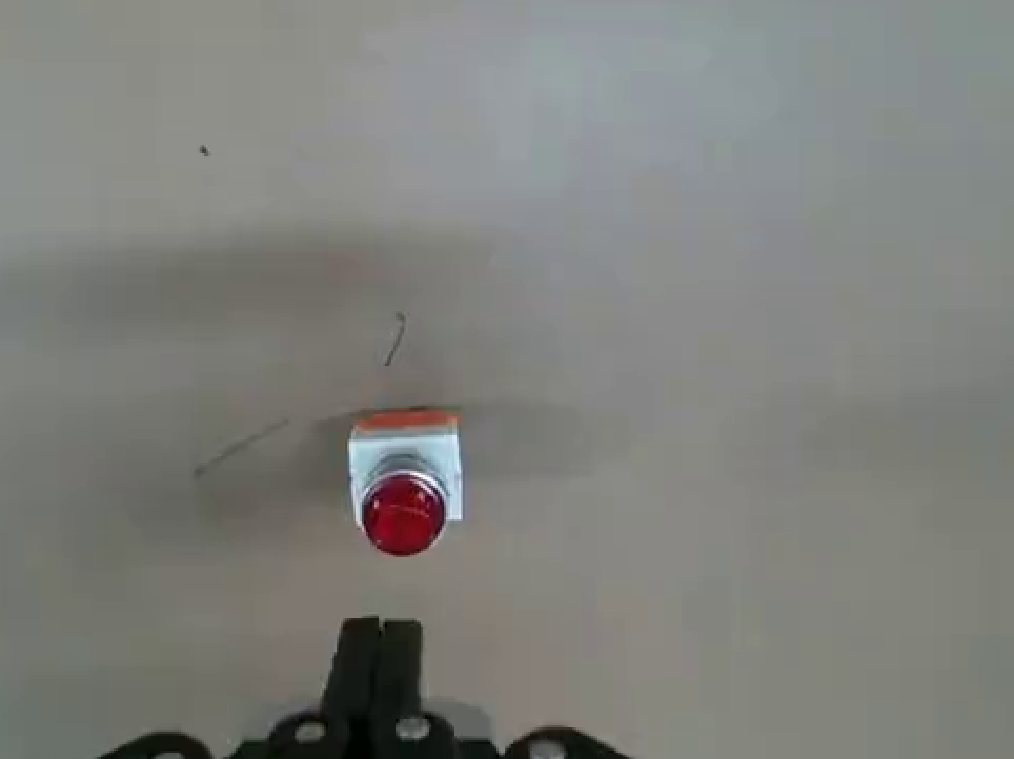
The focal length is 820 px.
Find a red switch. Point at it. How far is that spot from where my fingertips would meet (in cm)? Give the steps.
Where the fingertips would meet: pixel (387, 654), depth ≈ 15.6 cm
Red switch: pixel (402, 486), depth ≈ 24.4 cm
Forward = object depth - fingertip depth = 24.4 - 15.6 = 8.8 cm
Right of the fingertips ≈ 0.0 cm
Down from the fingertips ≈ -1.9 cm
Distance = sqrt(forward^2 + right^2 + down^2) = sqrt(8.8^2 + 0.0^2 + (-1.9)^2) = 9.0 cm
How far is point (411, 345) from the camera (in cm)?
31.0
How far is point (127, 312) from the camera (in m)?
0.307
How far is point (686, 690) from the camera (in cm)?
34.3
